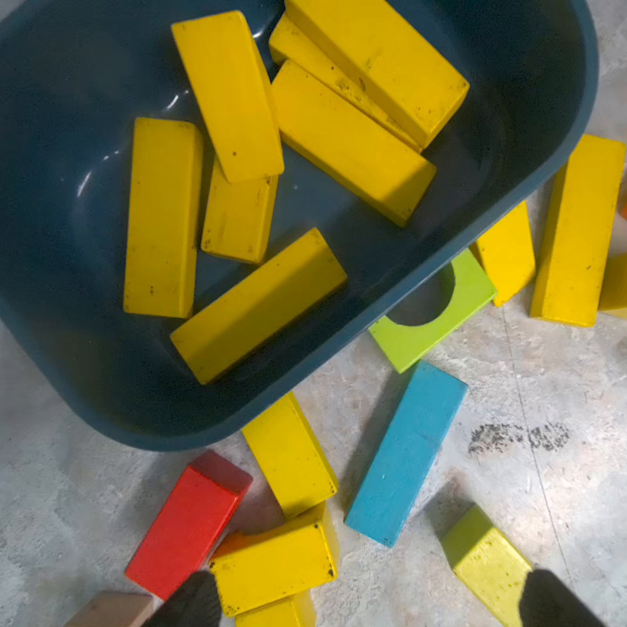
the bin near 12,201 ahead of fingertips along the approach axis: 12.1 centimeters
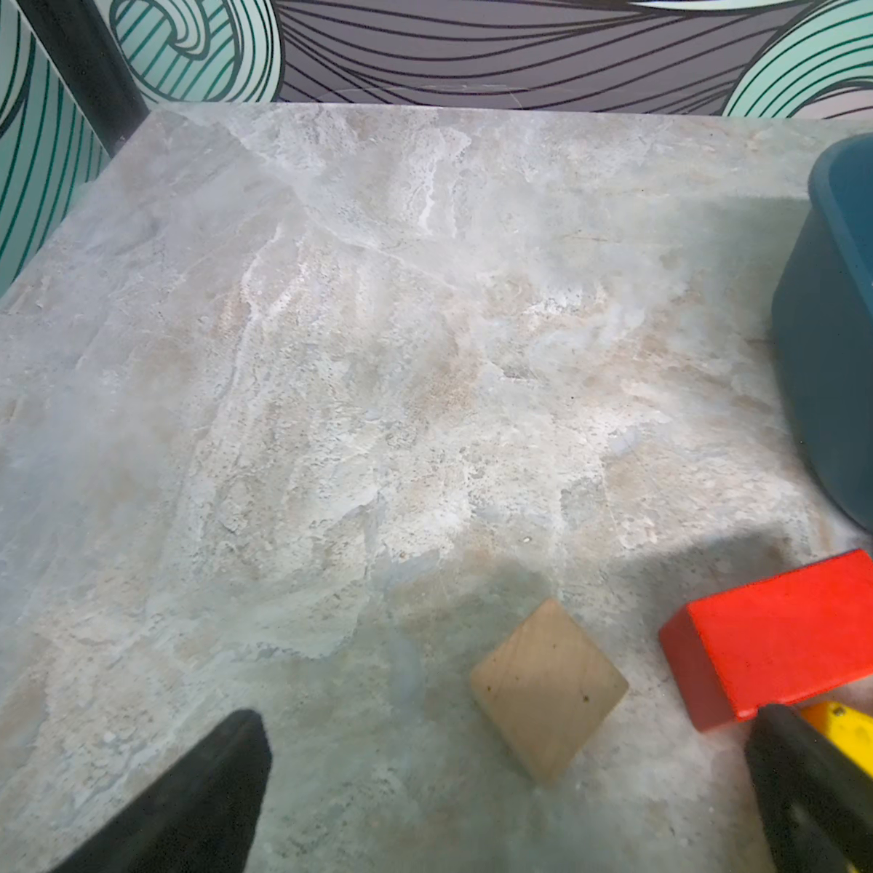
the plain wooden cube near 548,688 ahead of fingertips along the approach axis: 1.7 centimeters
